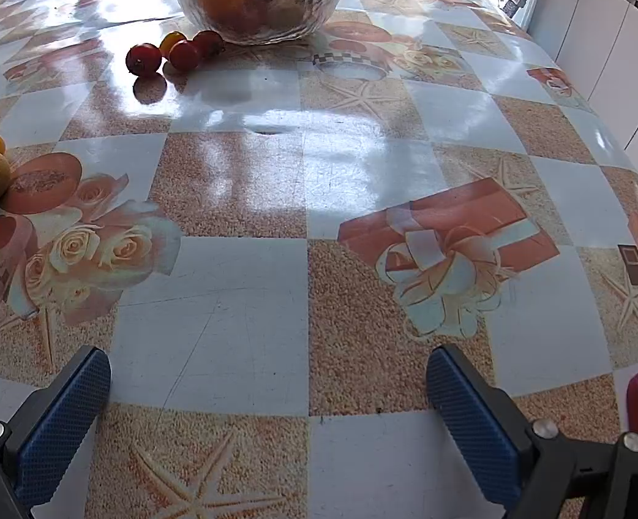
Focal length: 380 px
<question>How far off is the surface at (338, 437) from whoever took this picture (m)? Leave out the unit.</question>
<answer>0.105</answer>
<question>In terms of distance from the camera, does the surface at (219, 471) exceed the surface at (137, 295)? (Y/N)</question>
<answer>N</answer>
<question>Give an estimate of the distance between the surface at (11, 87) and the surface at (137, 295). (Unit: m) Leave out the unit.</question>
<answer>0.230</answer>
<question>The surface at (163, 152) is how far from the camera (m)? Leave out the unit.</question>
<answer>0.161</answer>
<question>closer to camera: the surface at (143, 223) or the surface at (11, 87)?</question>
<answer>surface at (143, 223)</answer>
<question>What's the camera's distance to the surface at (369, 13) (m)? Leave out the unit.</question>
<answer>0.282</answer>
